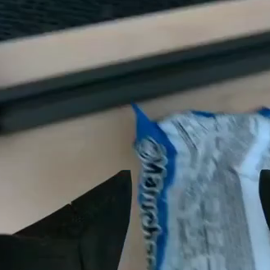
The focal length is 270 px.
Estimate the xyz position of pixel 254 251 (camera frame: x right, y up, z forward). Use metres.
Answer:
(0.058, -0.057, 0.122)

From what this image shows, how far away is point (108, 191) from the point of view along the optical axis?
0.278ft

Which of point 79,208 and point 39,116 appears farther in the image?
point 39,116

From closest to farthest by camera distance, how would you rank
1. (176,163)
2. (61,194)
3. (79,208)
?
(79,208)
(176,163)
(61,194)

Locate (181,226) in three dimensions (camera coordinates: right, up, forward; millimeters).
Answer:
(22, -43, 123)

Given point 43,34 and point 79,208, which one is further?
point 43,34

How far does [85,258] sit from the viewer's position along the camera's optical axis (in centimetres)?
6.5

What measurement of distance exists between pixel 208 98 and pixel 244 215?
70 millimetres

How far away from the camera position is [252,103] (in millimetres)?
159

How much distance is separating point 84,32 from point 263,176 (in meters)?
0.120

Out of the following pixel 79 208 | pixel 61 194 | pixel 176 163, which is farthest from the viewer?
pixel 61 194

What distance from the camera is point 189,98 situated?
0.511 feet

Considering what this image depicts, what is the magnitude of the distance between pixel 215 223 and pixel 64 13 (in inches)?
5.54

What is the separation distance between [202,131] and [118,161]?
5.1cm

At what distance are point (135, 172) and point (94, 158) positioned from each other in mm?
24

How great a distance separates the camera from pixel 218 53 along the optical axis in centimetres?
14.3

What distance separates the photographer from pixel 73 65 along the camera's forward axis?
14.8cm

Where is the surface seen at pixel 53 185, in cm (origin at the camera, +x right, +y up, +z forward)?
(-4.3, -2.7, 14.9)

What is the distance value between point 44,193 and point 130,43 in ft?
0.308

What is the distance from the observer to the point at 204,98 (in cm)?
15.6

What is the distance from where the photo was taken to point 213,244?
12.2 centimetres

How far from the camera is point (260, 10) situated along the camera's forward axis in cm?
15.8
